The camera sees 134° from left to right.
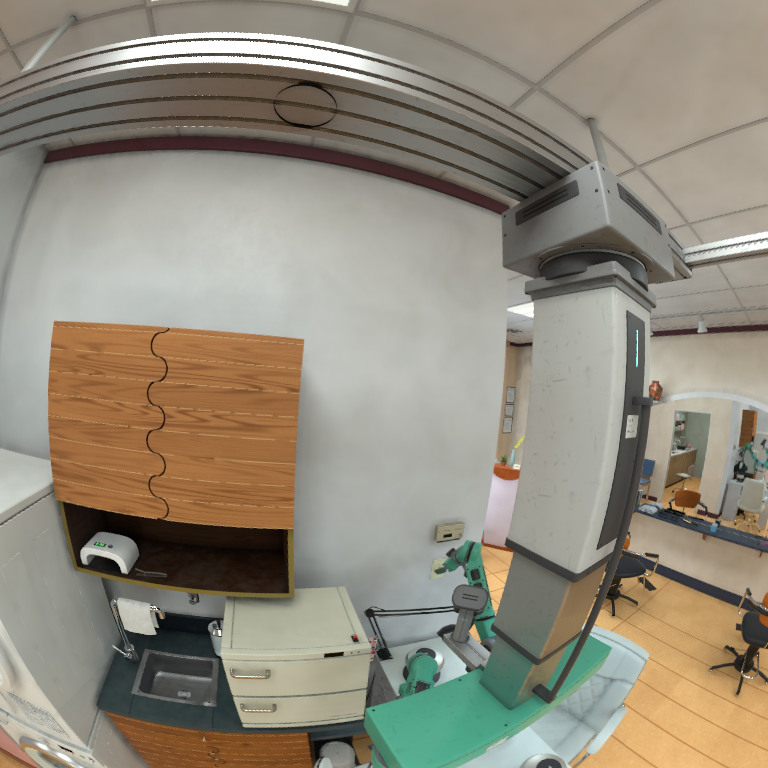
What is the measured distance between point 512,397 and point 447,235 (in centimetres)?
504.4

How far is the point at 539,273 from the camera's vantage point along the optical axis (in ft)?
1.525

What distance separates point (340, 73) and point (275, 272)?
3.069 ft

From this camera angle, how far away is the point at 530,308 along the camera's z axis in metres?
3.286

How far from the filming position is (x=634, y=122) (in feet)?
2.039

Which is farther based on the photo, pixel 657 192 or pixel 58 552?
pixel 657 192

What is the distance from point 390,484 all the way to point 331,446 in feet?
0.957

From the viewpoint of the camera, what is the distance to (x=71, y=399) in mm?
614

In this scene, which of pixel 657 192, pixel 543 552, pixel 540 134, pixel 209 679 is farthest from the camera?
pixel 657 192

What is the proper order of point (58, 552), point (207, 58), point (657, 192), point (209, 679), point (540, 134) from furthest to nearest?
1. point (657, 192)
2. point (209, 679)
3. point (58, 552)
4. point (540, 134)
5. point (207, 58)

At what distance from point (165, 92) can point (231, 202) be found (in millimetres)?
942

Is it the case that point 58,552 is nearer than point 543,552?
No

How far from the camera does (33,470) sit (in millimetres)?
595

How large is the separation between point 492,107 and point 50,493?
53.29 inches

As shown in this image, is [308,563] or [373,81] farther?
[308,563]

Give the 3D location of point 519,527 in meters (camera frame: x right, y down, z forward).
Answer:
(0.215, 0.228, 0.456)

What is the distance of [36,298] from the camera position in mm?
753

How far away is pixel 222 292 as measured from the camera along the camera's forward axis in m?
1.041

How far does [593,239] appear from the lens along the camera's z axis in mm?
339

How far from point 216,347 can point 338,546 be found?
911mm

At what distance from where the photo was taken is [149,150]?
0.871m

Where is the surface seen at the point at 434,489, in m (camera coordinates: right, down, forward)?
(0.216, 0.451, 1.342)

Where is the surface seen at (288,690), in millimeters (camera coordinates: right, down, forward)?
(-277, 889, 625)
